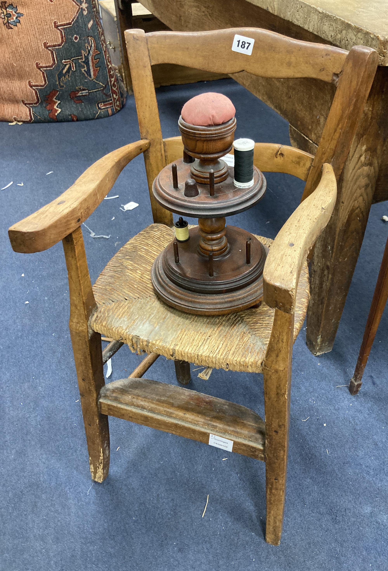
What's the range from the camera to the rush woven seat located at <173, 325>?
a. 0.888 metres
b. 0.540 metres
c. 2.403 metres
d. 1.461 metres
a. 0.888 metres
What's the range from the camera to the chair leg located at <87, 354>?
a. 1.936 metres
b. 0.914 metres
b. 0.914 metres
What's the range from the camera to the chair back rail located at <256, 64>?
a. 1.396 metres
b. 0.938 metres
b. 0.938 metres
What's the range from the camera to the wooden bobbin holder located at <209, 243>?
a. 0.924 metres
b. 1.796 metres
a. 0.924 metres
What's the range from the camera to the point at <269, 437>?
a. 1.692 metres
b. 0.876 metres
b. 0.876 metres
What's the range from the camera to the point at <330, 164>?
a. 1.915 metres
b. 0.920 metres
b. 0.920 metres
